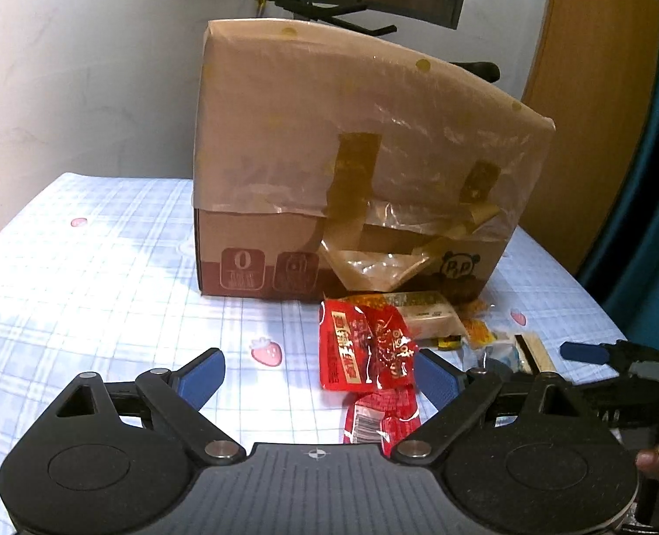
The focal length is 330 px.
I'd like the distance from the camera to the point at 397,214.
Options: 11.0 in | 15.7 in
11.0 in
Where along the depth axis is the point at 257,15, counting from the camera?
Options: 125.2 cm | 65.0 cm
125.2 cm
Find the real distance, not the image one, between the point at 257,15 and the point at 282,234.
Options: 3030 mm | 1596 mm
1596 mm
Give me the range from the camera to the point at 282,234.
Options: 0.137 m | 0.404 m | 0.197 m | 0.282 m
0.282 m
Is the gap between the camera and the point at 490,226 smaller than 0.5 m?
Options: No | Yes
Yes
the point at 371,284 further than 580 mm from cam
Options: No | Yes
No
